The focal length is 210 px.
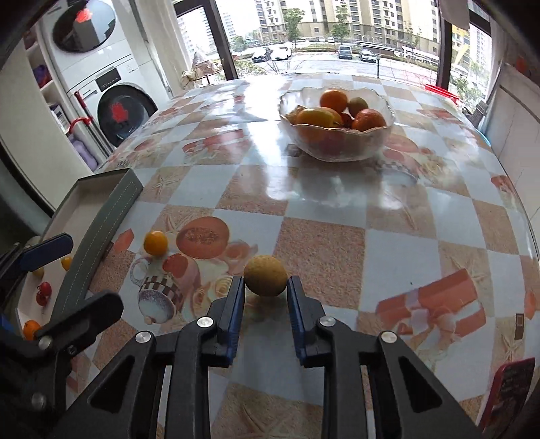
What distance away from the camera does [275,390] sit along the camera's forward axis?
97 millimetres

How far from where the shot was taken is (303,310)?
0.289 feet

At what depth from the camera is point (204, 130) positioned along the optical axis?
0.977 feet

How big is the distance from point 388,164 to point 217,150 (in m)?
0.205

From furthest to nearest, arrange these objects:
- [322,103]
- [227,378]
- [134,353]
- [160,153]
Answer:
1. [160,153]
2. [322,103]
3. [227,378]
4. [134,353]

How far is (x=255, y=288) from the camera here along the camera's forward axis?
117 mm

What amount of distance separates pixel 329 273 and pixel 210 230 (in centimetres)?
10.4

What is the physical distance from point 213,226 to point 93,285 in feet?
0.526

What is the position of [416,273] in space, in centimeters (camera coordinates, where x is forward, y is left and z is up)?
(11.7, -10.9, -3.1)

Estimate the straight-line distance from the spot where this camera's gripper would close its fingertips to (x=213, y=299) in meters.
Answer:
0.041

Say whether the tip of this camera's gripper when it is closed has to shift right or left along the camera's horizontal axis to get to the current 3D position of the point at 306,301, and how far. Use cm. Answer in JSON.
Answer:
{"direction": "right", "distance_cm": 1.9}

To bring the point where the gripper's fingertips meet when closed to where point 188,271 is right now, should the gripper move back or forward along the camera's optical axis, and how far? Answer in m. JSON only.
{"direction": "forward", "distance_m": 0.027}

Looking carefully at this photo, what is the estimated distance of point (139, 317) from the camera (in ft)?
0.459

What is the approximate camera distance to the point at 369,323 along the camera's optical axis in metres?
0.109

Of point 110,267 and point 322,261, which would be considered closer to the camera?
point 322,261

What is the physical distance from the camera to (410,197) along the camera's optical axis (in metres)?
0.153

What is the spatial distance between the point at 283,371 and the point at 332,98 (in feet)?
0.873

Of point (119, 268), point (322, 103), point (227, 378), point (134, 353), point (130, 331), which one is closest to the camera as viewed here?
point (134, 353)

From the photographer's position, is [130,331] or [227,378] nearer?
[227,378]

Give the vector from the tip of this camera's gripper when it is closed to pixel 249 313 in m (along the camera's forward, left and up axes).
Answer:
(0.000, 0.011, -0.018)

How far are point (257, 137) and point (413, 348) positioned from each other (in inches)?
10.68

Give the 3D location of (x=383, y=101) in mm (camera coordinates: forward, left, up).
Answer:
(170, -132, 144)

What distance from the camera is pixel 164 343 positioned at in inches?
2.68

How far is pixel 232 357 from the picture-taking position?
0.069 m

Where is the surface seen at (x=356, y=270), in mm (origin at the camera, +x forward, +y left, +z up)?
(131, -63, -27)

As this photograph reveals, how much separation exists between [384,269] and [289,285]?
0.235 feet

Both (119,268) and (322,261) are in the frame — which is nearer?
(322,261)
